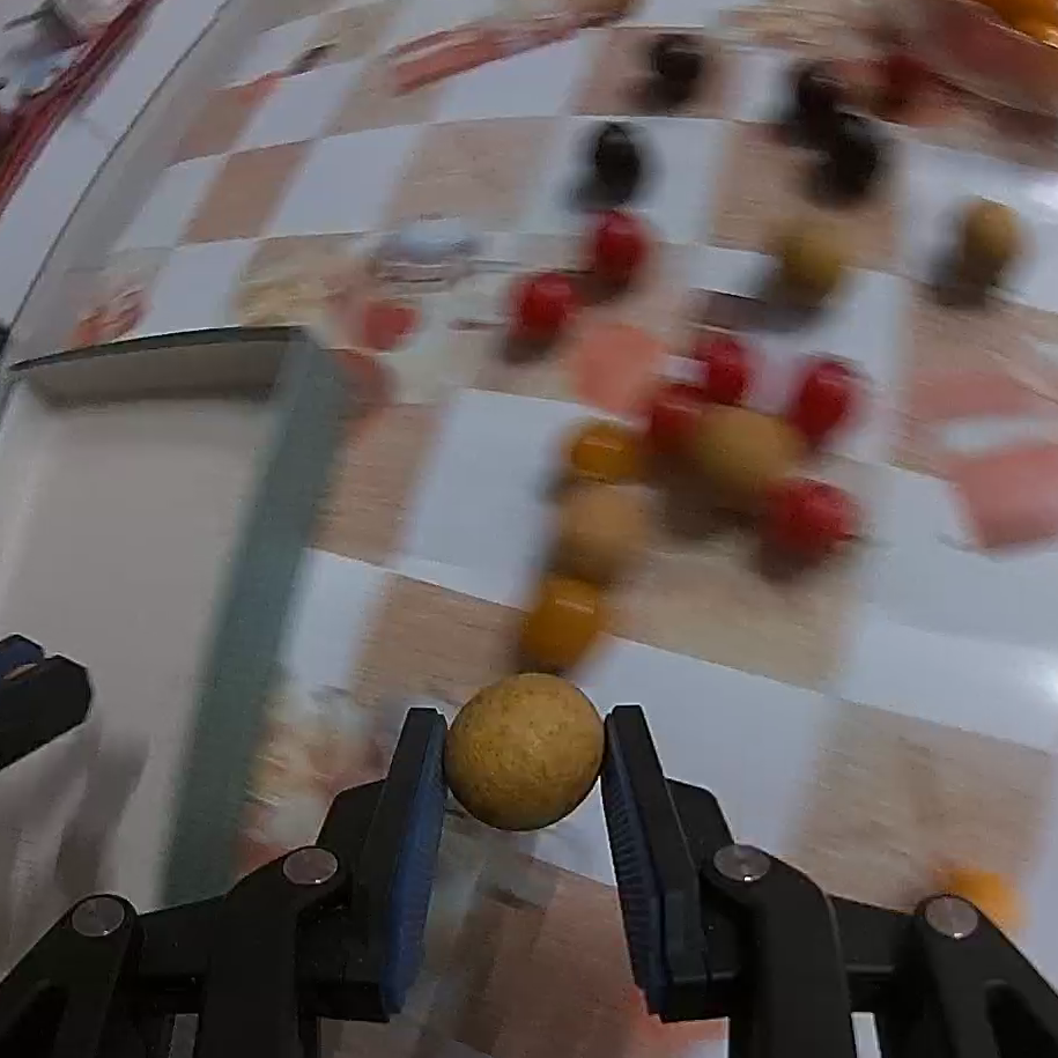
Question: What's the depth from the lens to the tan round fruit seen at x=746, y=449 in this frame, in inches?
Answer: About 6.4 inches

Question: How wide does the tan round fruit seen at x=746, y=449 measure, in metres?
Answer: About 0.023 metres

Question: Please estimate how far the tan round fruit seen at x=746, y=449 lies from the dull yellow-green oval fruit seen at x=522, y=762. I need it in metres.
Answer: About 0.099 metres

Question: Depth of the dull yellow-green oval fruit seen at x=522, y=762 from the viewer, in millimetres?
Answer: About 103 millimetres

